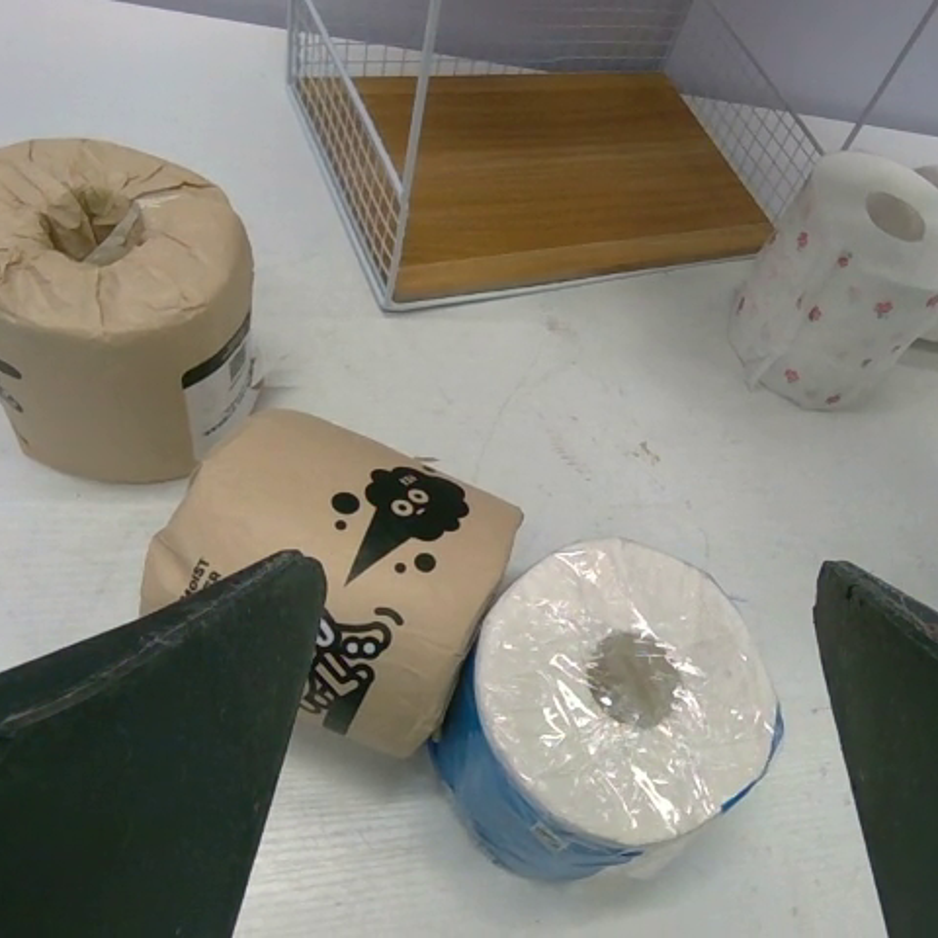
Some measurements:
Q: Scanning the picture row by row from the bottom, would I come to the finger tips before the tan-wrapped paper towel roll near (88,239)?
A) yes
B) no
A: A) yes
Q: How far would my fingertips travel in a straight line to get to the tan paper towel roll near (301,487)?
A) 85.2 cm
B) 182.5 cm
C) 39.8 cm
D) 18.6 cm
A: D) 18.6 cm
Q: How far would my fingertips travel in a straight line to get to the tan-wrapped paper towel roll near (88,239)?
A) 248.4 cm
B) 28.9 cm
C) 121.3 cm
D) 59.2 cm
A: B) 28.9 cm
